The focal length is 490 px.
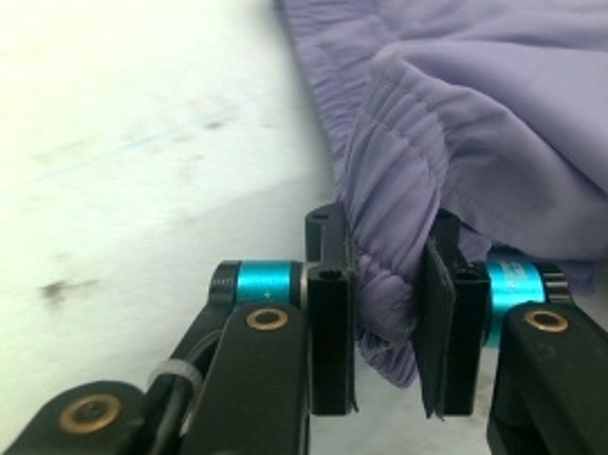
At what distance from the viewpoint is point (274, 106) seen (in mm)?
185

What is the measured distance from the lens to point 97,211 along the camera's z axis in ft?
0.499

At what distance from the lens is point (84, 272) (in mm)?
141

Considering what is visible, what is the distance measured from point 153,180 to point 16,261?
0.045m

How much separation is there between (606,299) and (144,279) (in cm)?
14.5

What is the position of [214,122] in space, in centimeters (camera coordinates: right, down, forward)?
(-3.2, -3.7, 17.7)

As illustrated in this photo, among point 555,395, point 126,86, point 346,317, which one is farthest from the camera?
point 126,86

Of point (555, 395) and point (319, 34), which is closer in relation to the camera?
point (555, 395)

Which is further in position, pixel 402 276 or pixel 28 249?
pixel 28 249

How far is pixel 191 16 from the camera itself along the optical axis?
0.209 meters

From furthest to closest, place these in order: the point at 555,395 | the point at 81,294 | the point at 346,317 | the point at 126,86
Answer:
the point at 126,86
the point at 81,294
the point at 346,317
the point at 555,395

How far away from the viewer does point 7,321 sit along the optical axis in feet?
0.430

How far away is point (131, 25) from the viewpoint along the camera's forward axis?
20.2cm

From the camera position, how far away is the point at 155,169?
0.163 metres

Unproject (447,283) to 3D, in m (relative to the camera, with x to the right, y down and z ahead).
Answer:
(0.024, 0.009, 0.078)

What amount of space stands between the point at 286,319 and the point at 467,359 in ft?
0.105

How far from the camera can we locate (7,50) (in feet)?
0.611

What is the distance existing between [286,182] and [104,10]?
11.3cm

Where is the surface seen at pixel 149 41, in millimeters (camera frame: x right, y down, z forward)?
(-61, -73, 197)

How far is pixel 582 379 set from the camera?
58mm

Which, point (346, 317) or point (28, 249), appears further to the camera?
point (28, 249)

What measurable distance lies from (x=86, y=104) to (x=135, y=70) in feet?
0.078

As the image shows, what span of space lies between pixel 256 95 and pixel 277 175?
0.039 m
